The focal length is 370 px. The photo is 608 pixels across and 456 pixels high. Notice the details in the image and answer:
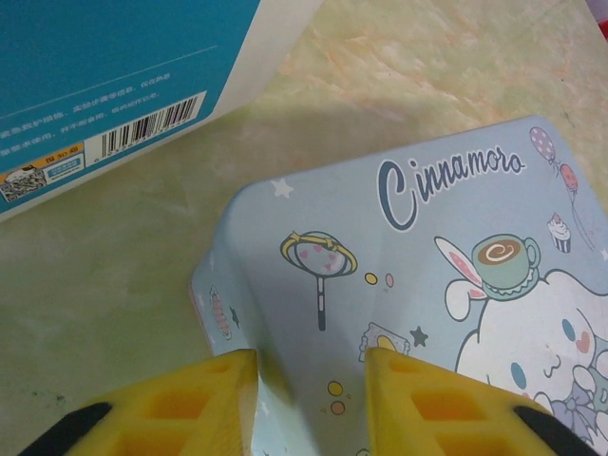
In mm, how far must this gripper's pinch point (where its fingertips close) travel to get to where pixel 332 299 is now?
13

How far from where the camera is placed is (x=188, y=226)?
164 mm

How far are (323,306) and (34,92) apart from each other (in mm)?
84

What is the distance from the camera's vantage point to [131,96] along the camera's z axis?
0.11m

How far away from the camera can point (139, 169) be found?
16.3cm

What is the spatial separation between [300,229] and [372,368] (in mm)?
38

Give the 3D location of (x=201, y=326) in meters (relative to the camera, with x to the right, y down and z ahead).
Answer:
(-0.041, 0.040, 0.150)

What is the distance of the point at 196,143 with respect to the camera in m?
0.18

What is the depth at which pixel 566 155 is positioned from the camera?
6.84 inches

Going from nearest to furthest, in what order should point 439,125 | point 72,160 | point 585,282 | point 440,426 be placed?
point 440,426, point 72,160, point 585,282, point 439,125

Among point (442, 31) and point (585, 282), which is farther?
point (442, 31)

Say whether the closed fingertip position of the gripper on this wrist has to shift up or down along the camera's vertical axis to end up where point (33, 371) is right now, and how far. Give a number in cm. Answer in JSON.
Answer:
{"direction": "down", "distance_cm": 1.9}

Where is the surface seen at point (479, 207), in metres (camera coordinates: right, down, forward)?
(0.063, -0.007, 0.133)

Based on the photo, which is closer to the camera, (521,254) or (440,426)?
(440,426)

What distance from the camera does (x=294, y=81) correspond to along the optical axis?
0.722ft

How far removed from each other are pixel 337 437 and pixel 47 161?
112 millimetres

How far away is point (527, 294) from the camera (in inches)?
5.10

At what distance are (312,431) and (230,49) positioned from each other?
117 millimetres

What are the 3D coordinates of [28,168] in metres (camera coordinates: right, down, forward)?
(-0.080, -0.017, 0.107)

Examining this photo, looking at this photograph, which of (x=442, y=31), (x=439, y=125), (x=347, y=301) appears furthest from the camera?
(x=442, y=31)

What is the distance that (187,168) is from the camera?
6.80 inches

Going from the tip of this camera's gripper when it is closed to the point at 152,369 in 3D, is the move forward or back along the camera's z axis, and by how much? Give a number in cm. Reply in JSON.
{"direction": "forward", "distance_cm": 4.4}

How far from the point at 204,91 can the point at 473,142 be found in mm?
105

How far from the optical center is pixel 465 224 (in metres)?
0.13

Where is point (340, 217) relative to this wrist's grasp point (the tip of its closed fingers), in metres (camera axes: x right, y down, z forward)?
(0.009, -0.033, 0.011)

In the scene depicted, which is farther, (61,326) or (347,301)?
(61,326)

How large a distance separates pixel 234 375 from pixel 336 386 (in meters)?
0.03
